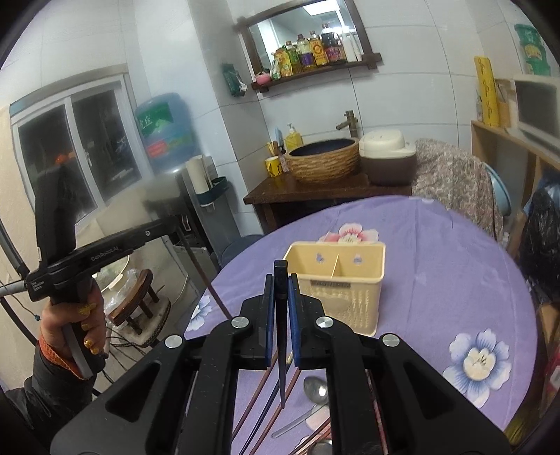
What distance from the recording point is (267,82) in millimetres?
1037

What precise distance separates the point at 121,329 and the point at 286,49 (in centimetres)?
152.3

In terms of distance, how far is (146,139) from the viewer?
86.7 cm

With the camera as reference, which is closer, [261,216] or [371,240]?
[371,240]

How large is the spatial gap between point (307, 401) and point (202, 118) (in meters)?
1.186

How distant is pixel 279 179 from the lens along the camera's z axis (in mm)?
1184

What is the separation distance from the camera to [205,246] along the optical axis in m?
1.100

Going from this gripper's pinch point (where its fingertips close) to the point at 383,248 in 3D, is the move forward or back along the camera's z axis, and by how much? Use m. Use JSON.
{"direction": "forward", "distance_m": 0.140}

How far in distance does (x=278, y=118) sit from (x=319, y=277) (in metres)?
1.220

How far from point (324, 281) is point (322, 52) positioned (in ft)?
3.725

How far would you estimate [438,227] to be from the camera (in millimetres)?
454

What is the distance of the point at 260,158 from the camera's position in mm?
1232

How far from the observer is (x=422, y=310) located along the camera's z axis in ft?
1.007

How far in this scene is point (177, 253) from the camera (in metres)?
1.221

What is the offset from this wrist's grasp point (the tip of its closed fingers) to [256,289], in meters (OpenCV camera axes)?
(-0.057, 0.113, 0.360)

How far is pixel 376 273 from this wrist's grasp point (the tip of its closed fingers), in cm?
21.8

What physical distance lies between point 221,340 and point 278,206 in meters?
1.080

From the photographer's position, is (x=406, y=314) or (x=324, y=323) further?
(x=406, y=314)

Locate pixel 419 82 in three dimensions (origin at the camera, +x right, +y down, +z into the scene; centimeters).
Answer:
(74.5, -77.0, 77.8)

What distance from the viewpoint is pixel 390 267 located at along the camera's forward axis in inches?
16.63

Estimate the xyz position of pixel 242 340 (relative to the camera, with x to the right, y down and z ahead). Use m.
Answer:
(-0.014, 0.042, 0.070)

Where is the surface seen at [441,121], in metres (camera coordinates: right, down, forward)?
(0.896, -0.582, 0.840)

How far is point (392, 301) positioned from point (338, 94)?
1.109m

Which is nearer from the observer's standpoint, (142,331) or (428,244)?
(428,244)

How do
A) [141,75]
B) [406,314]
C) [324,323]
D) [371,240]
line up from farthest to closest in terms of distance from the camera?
[141,75], [371,240], [406,314], [324,323]

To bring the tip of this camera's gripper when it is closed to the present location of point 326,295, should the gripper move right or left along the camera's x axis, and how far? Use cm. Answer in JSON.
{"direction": "right", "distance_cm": 6.1}

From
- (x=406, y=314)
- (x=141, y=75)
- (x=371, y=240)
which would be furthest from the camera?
(x=141, y=75)
